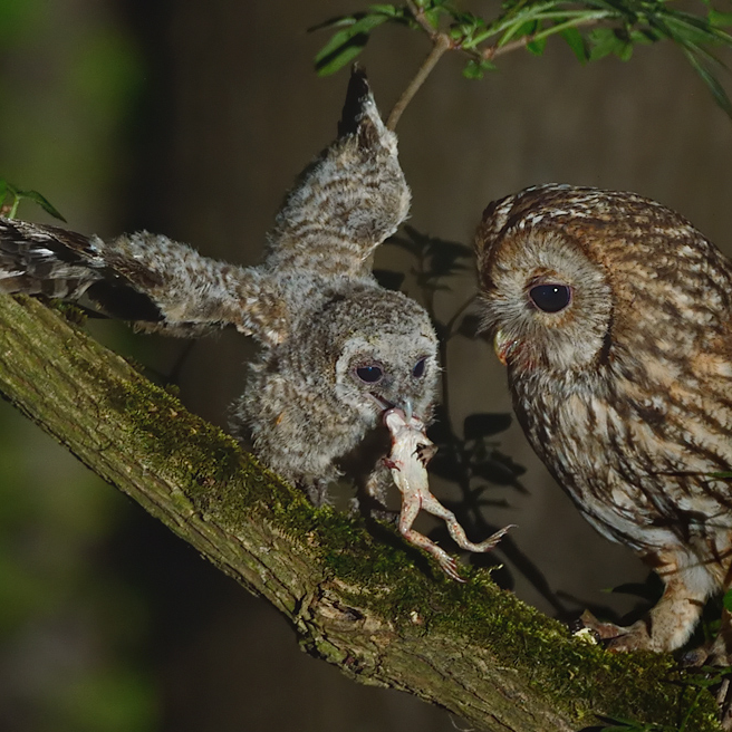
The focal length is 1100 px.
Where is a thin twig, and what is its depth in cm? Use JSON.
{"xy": [419, 78], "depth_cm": 62.1}
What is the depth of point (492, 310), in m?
0.621
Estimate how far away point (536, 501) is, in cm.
82.3
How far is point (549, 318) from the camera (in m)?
0.606
